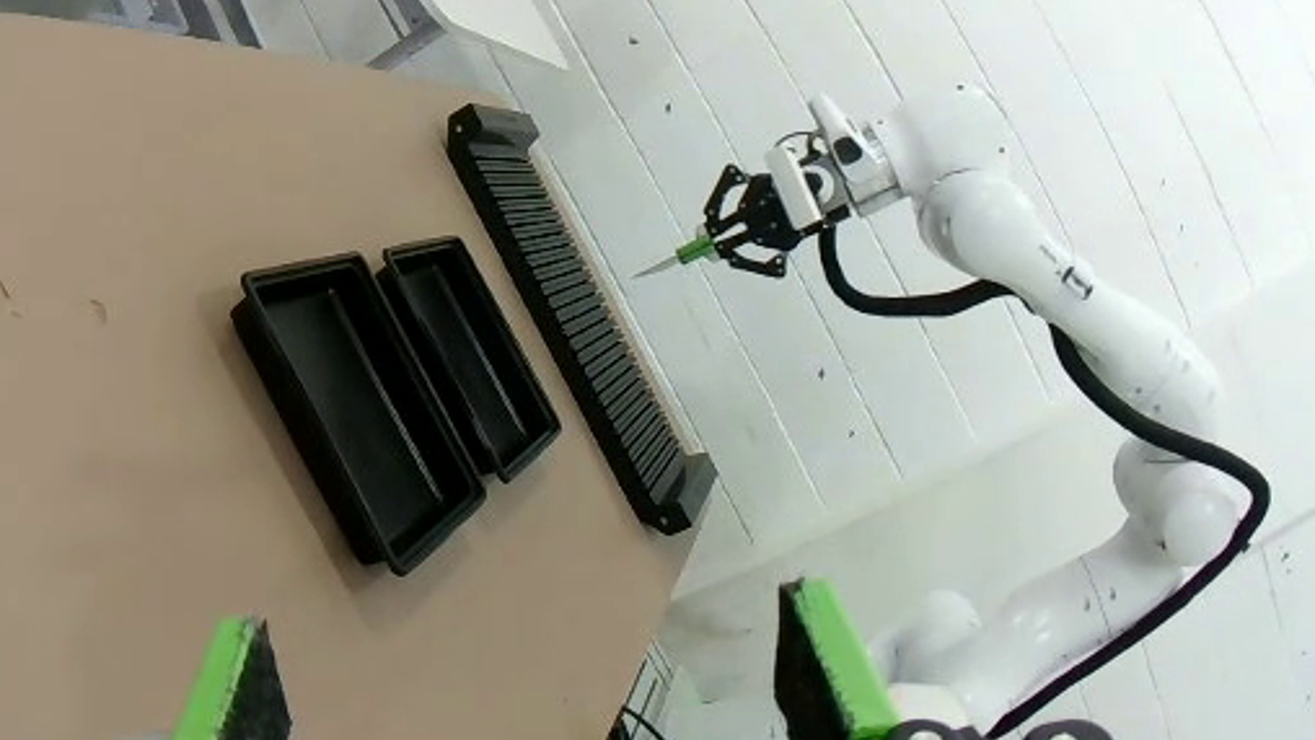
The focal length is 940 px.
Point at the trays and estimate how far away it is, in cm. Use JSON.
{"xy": [397, 394], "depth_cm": 62.0}
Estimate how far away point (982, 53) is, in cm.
175.0
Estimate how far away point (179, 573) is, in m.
0.398
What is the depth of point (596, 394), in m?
0.917
